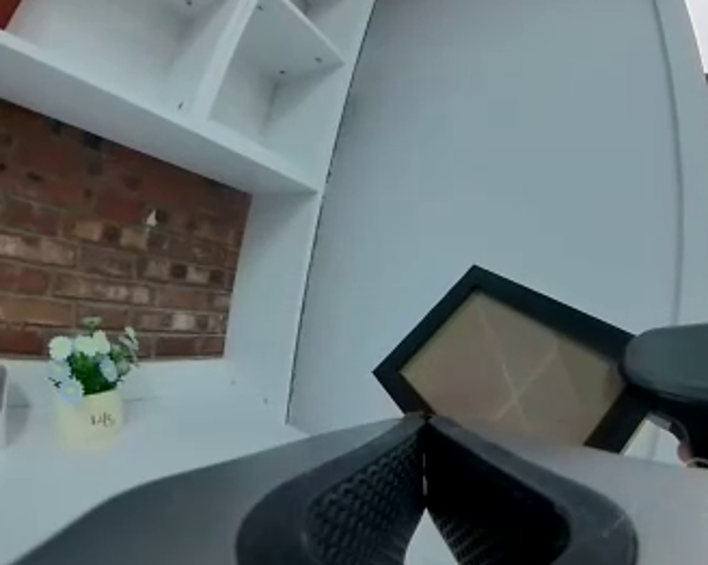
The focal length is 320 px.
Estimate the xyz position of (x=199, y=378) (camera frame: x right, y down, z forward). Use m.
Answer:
(-0.378, 0.231, 0.775)

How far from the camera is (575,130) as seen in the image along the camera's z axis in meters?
0.66

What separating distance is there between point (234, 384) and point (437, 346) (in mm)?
736

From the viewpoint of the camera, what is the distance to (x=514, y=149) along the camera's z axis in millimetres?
756

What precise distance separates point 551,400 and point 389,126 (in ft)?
3.45

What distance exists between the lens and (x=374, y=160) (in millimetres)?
1034

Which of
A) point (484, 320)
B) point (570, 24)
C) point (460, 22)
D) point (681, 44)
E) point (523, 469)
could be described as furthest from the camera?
point (460, 22)

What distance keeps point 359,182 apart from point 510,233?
533 mm

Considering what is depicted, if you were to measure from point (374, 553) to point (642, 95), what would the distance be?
3.353ft

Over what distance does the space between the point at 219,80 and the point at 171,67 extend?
212mm

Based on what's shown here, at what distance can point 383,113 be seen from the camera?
1.04m

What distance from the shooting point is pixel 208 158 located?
23.87 inches

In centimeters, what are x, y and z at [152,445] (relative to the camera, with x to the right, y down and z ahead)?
(-35.1, 27.4, 50.7)

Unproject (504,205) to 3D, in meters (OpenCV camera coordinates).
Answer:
(0.380, -0.198, 0.764)

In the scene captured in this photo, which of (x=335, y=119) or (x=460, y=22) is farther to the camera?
(x=460, y=22)

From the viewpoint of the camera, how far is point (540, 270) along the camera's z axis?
2.283ft

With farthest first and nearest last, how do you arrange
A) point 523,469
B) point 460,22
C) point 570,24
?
1. point 460,22
2. point 570,24
3. point 523,469

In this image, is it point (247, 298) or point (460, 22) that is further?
point (460, 22)

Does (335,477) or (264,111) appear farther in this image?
(264,111)

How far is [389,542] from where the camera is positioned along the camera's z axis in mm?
85

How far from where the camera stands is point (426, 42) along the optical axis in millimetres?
972

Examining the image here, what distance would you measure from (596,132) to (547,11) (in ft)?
1.60

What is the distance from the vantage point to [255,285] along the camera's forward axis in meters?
0.80
